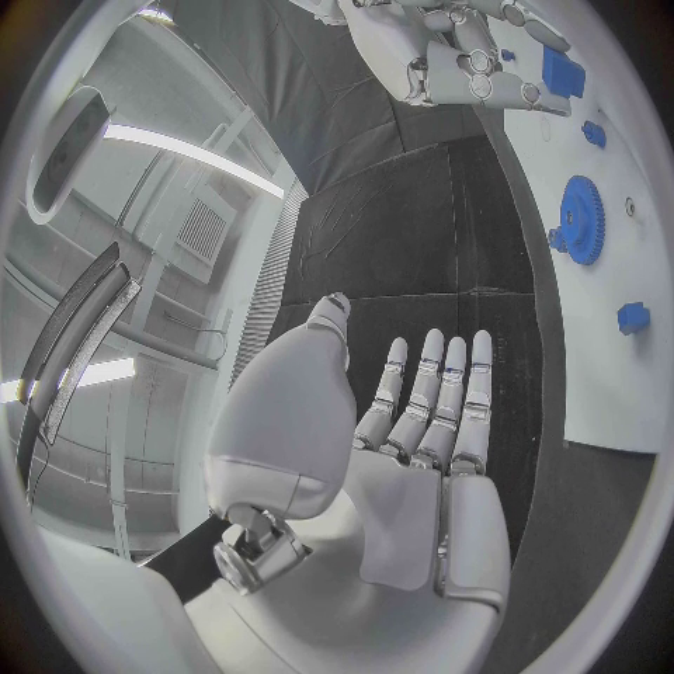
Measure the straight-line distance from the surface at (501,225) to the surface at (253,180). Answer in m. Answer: From the surface at (501,225) to the surface at (253,180) it is 1.91 m.
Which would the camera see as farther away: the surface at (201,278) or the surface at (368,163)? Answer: Ranking the surface at (201,278) and the surface at (368,163) by depth, the farther comes out as the surface at (201,278).
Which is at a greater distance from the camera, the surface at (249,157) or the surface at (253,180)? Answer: In terms of distance to the camera, between the surface at (249,157) and the surface at (253,180) the larger belongs to the surface at (249,157).
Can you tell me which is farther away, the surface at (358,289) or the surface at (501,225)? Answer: Given the surface at (358,289) and the surface at (501,225), the farther one from the lens is the surface at (358,289).
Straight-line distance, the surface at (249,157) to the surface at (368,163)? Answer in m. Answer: The real-world distance between the surface at (249,157) and the surface at (368,163) is approximately 1.92 m.
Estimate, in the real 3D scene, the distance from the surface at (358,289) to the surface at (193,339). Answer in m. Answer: Measured in 3D, the distance from the surface at (358,289) to the surface at (193,339) is 2.16 m.
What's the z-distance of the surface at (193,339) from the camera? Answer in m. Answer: Looking through the camera, the surface at (193,339) is about 1.91 m away.
